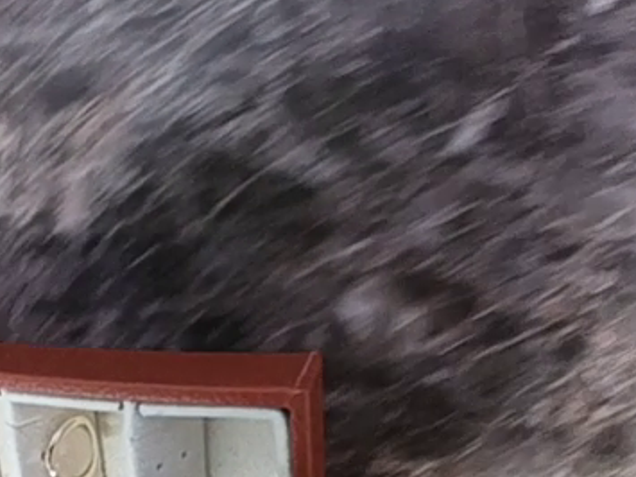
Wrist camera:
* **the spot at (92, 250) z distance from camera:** 11.4 cm.
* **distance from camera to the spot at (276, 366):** 9.8 cm.
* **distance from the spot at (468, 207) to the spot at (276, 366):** 4.3 cm.
